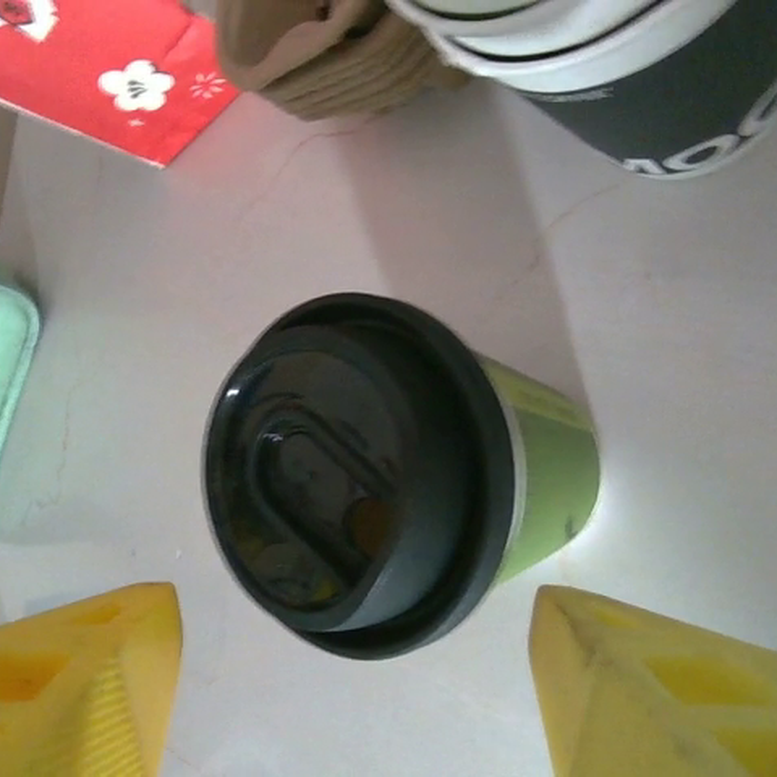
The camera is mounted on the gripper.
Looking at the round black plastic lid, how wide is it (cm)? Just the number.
8.1
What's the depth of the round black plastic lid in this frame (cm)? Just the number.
14.1
